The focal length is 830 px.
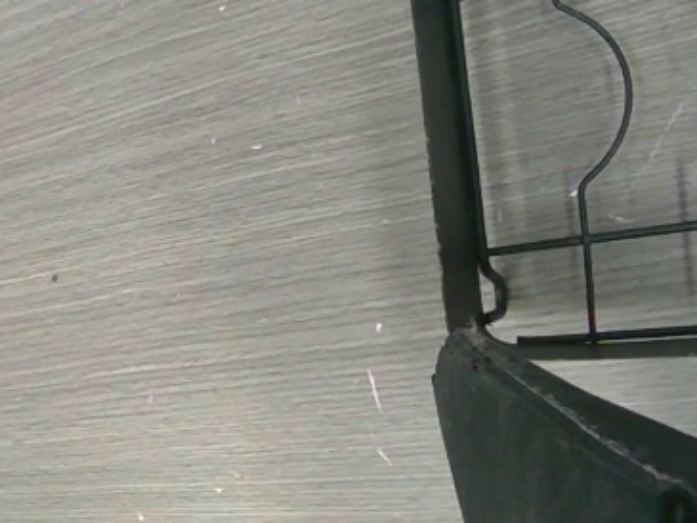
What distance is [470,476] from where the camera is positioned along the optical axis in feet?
0.443

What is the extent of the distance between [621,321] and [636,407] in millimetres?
30

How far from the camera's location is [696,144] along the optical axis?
0.964ft

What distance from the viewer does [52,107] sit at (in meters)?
0.384

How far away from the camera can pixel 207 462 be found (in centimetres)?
35.8

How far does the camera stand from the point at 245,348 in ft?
1.153

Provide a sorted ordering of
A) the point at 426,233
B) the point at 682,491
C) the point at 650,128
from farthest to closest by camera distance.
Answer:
the point at 426,233, the point at 650,128, the point at 682,491

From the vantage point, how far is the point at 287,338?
34.5cm

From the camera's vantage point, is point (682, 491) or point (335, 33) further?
point (335, 33)

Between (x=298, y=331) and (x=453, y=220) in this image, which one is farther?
(x=298, y=331)

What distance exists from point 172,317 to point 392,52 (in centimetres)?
14.7

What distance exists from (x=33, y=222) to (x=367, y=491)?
20.3 centimetres

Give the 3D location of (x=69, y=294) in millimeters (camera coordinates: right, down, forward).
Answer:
(-134, 16, 382)

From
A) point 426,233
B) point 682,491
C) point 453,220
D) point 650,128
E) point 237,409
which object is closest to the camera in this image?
point 682,491

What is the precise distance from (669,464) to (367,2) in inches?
10.65

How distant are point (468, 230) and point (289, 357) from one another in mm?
105

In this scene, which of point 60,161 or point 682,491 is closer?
point 682,491

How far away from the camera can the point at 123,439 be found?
37.3cm

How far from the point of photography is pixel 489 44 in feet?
1.035

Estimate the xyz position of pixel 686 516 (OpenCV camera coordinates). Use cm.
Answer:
(2.9, 2.3, 7.9)

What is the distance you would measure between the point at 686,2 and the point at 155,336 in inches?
9.56

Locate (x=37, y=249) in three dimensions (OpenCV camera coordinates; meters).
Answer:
(-0.153, -0.006, 0.389)

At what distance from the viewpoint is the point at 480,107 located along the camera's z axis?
0.317 m
